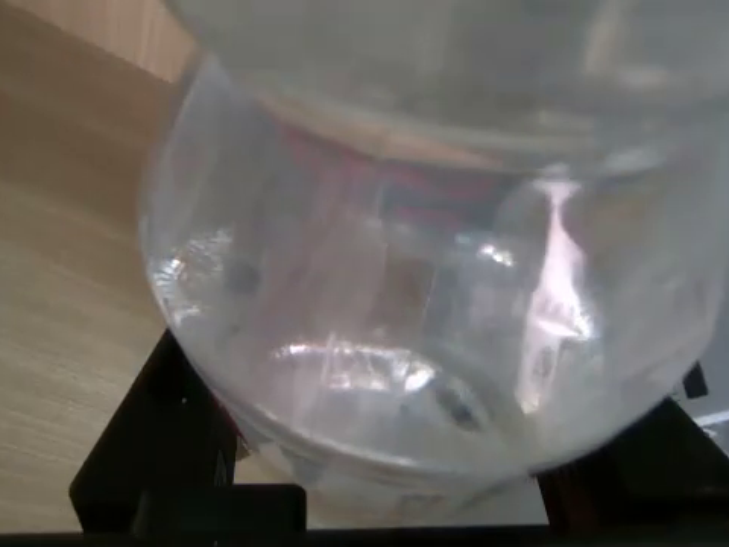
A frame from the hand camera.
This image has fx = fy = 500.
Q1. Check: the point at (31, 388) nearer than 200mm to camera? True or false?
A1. False

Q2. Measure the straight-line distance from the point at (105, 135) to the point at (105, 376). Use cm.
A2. ~25.2cm

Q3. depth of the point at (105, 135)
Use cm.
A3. ~48.5cm

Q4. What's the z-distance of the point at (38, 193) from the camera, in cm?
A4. ~42.2cm

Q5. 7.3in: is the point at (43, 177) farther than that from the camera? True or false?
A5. True

